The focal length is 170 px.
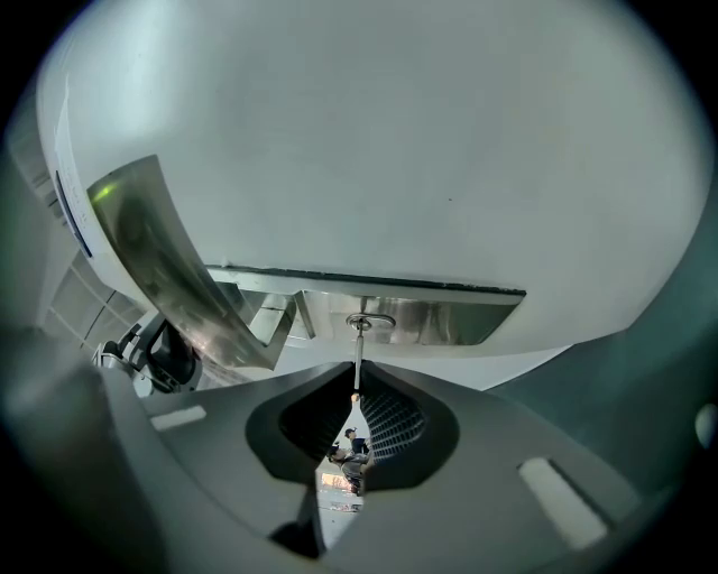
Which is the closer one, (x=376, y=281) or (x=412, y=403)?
(x=412, y=403)

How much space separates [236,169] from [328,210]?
57mm

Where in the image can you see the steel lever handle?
(168, 264)

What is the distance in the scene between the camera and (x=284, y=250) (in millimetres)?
100

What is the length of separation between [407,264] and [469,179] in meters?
0.05

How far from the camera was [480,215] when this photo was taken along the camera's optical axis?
7.3 centimetres

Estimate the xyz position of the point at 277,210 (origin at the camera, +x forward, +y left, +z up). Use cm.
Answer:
(8.4, 4.5, 4.1)

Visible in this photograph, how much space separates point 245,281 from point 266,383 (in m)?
0.08

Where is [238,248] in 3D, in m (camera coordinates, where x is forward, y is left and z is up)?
(0.103, 0.085, 0.025)

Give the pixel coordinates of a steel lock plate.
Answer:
[432,314]

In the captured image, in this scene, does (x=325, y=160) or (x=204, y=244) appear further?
(x=204, y=244)

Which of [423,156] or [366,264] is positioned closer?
[423,156]

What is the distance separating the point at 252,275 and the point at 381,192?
10.2 centimetres

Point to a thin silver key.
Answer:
[358, 357]

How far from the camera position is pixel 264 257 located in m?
0.11

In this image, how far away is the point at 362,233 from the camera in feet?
0.29

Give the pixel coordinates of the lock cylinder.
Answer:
(360,324)

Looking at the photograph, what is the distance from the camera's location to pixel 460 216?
2.96 inches

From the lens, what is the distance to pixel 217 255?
10.8 cm

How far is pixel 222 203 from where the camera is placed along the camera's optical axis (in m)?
0.08

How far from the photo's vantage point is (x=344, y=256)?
0.324 ft
